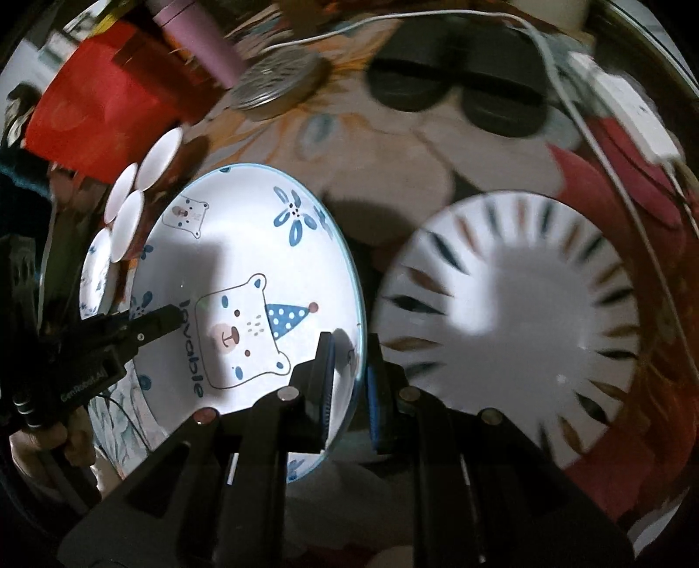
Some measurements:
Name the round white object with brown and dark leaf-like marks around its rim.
A plate
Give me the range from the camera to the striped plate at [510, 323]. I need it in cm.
approximately 15.9 centimetres
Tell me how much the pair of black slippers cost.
Can't tell from the photo
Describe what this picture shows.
Black grippers are at a white plate with a cartoon bear on it, beside another patterned plate on a floral surface with cups, dark slippers and a white cable around.
